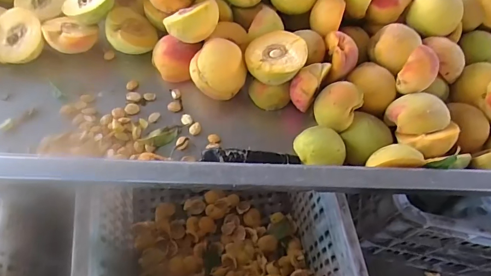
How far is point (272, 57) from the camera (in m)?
0.40
